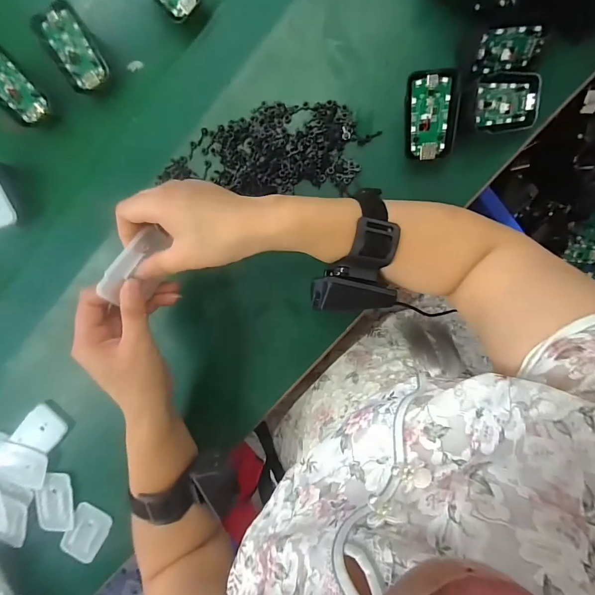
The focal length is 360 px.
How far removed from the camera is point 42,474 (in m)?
0.382

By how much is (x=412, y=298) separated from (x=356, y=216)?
0.244 m

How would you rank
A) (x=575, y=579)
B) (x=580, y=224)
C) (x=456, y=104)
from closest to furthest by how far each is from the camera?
(x=575, y=579), (x=456, y=104), (x=580, y=224)

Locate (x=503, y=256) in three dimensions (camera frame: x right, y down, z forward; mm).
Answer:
(155, -30, 268)

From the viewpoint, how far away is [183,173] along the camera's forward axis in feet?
1.154

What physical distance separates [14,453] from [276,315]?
12.51 inches

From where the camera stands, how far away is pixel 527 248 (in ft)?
0.866

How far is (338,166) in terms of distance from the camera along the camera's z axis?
1.123ft

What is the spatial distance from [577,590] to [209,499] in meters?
0.276

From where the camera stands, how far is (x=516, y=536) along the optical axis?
156mm

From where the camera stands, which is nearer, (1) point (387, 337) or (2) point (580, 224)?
(1) point (387, 337)

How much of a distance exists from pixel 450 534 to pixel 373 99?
0.340 meters

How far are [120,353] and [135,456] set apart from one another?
0.097 meters

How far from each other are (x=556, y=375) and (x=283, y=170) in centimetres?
27.1

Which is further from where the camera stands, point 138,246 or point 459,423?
point 138,246

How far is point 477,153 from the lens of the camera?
35.4cm

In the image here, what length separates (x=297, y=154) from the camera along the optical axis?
0.342 meters

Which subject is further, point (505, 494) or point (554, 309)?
point (554, 309)

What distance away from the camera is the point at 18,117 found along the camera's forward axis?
34.6 cm

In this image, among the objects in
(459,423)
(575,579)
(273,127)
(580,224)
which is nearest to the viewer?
(575,579)

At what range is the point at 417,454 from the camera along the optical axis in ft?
0.760

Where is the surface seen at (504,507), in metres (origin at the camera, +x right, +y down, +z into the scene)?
(0.098, 0.099, 0.169)

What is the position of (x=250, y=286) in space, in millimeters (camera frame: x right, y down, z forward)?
(-47, -11, 362)
